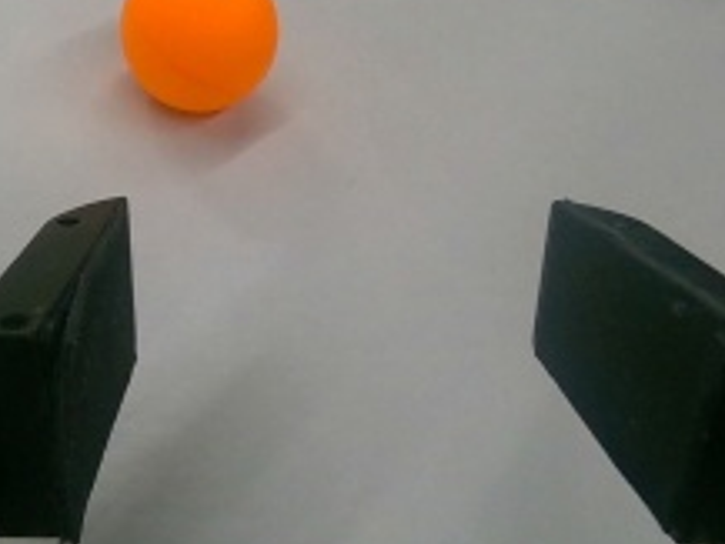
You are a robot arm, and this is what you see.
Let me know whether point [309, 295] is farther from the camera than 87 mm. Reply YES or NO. YES
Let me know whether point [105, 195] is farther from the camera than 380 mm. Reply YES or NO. NO
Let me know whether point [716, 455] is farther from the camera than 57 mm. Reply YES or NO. YES
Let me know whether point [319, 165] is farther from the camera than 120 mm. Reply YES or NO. YES
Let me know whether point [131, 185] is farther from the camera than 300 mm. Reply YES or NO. NO
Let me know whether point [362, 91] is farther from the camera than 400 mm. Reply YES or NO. NO
